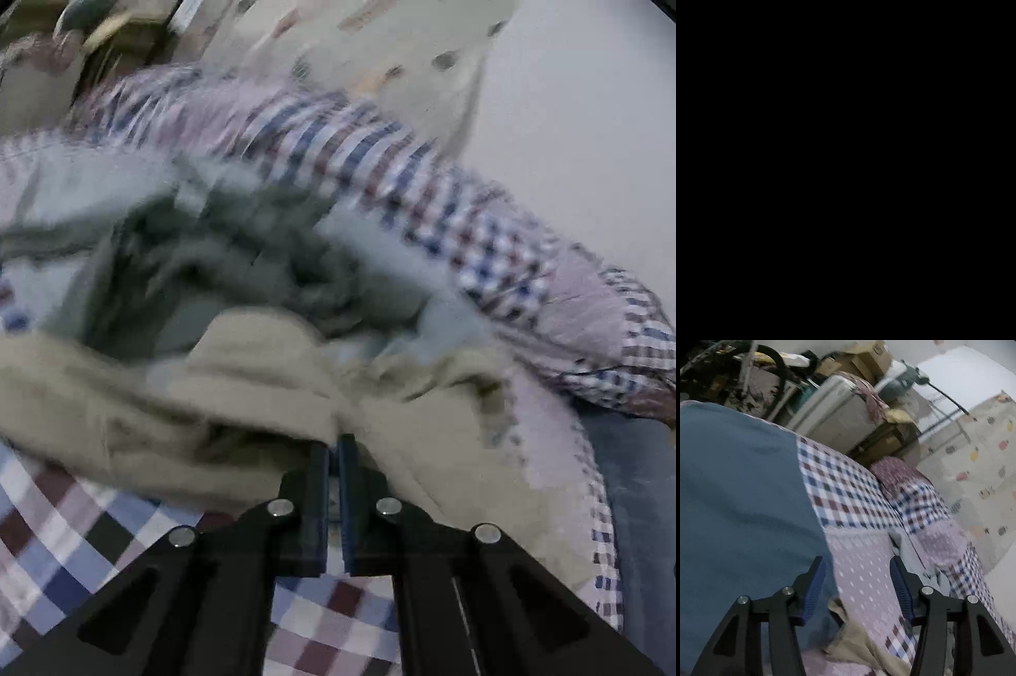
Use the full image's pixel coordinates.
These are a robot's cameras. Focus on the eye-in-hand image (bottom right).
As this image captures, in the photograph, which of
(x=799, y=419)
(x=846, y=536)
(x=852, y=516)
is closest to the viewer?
(x=846, y=536)

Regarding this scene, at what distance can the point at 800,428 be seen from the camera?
0.877 meters

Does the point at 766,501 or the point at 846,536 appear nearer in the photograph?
the point at 766,501

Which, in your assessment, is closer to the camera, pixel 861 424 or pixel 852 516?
pixel 852 516

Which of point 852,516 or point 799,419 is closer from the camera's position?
point 852,516

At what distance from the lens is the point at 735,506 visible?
0.461ft

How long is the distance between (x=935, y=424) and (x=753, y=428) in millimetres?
1270

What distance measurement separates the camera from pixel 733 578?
10.1cm

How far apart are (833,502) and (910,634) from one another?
359 millimetres

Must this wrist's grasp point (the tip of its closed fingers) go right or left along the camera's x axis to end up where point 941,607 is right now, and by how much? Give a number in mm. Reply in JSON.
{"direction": "right", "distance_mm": 37}

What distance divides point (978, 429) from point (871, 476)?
118.7 centimetres

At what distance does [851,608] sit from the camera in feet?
0.647

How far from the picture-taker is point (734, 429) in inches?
7.14

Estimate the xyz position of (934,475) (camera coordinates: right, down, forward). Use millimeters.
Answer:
(692, -269, 1134)

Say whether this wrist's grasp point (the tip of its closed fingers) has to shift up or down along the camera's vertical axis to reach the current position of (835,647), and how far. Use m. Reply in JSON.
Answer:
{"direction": "down", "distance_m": 0.113}

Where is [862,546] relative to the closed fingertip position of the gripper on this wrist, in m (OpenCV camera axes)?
(0.025, 0.040, 0.216)

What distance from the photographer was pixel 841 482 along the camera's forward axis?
448mm

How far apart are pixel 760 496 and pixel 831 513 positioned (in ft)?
0.547

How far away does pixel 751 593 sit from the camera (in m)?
0.105

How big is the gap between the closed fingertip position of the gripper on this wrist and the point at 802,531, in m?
0.090

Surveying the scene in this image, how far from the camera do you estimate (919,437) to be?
3.626 feet

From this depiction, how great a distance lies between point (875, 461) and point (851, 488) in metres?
0.764

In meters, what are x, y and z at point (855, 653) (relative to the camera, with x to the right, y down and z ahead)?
(0.006, 0.181, 0.138)

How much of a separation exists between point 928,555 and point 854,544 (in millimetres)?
491

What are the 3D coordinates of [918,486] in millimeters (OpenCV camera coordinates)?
(342, -106, 713)

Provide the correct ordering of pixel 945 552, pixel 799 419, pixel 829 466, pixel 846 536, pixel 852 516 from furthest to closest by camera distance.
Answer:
pixel 799 419 > pixel 945 552 > pixel 829 466 > pixel 852 516 > pixel 846 536

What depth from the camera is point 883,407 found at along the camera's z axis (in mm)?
830
